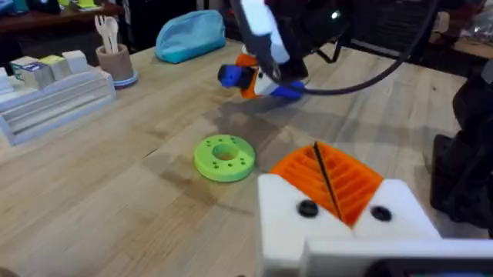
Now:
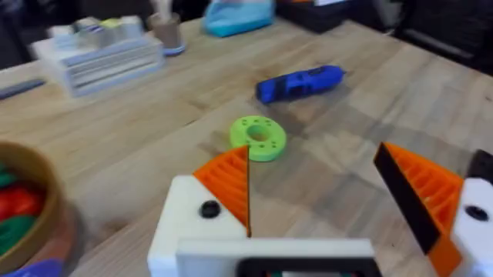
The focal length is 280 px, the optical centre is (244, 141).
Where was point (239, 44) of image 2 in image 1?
[194, 68]
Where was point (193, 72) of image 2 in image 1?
[148, 101]
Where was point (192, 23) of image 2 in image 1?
[143, 53]
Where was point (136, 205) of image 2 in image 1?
[96, 255]
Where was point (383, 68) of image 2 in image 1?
[336, 73]
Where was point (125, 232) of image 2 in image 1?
out of view
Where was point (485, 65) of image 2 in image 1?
[424, 62]
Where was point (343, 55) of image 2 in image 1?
hidden
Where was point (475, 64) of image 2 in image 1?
[415, 62]
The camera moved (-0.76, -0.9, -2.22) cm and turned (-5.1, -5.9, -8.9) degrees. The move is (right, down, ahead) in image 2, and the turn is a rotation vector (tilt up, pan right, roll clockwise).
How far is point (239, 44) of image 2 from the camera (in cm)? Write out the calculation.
Match in image 1: (194, 68)
Lens distortion: small
Without the rotation = (194, 68) rotated by (5.1, 5.9, 8.9) degrees = (236, 37)
Shift in y = 37 - 44 = -7 px, too small to triangulate
Depth ≈ 68.8 cm
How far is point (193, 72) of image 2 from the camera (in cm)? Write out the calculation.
Match in image 1: (148, 101)
Lens distortion: small
Without the rotation = (148, 101) rotated by (5.1, 5.9, 8.9) degrees = (187, 65)
Shift in y = 65 - 72 = -7 px, too small to triangulate
Depth ≈ 56.9 cm
